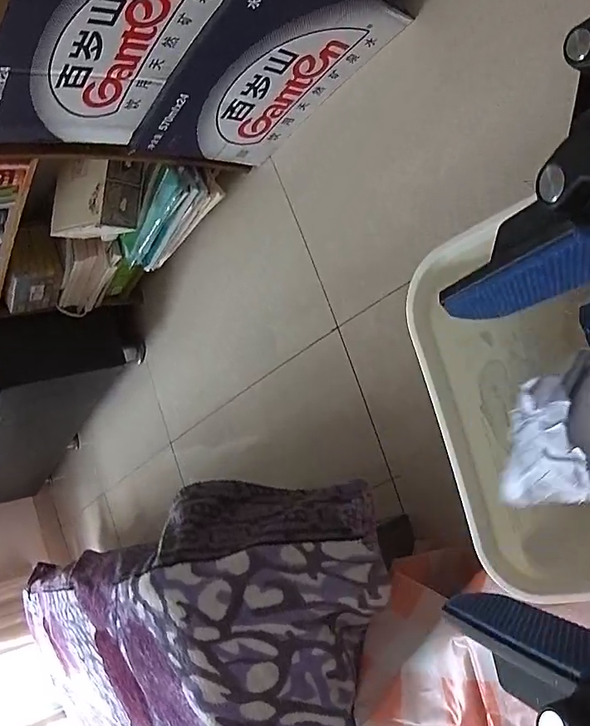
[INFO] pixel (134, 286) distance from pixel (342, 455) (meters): 0.657
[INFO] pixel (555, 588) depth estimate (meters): 0.250
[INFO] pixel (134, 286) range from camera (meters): 1.118
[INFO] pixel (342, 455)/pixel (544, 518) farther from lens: pixel (342, 455)
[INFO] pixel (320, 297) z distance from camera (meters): 0.742
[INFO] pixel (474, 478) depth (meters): 0.296
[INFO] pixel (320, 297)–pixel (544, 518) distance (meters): 0.487
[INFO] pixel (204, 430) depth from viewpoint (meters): 1.019
